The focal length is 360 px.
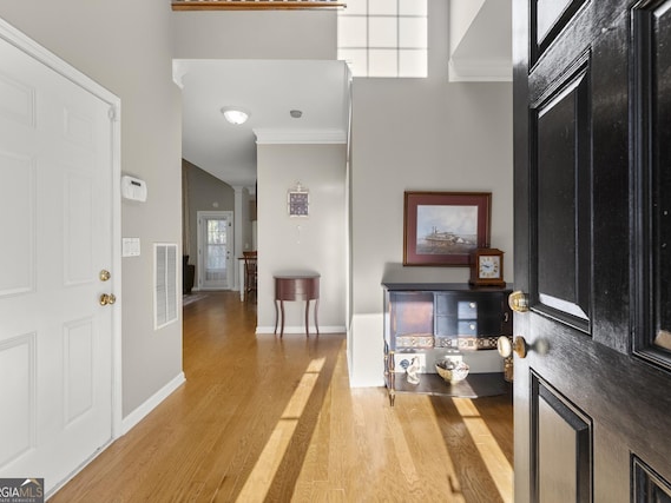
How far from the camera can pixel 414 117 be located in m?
2.85

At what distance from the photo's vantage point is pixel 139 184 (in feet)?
7.78

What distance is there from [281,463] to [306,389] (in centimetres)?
98

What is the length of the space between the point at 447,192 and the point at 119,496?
2.72m

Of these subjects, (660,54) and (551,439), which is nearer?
(660,54)

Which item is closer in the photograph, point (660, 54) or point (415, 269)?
point (660, 54)

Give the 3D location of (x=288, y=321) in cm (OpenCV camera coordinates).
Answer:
(-62, 93, 484)

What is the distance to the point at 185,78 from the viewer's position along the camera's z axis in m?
3.36

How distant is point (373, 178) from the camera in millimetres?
2863

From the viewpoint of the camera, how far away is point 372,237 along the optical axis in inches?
113

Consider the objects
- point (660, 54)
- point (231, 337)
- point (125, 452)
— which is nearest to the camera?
point (660, 54)

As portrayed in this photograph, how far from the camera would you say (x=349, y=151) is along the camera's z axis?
3.45m

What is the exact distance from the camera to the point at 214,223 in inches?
374

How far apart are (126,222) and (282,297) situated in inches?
95.3

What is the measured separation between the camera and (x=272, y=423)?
2.33m

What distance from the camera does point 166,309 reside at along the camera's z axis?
280 cm

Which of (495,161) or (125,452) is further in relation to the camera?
(495,161)

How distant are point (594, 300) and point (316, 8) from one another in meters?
3.10

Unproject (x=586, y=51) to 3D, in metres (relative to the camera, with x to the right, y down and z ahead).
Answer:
(0.45, -0.36, 0.63)

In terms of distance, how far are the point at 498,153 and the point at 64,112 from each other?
9.24 feet

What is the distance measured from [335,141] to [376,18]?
2017 mm

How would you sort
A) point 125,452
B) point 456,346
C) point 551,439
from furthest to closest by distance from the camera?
1. point 456,346
2. point 125,452
3. point 551,439

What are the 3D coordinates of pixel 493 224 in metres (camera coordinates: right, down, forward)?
(1.27, -0.22, 2.86)
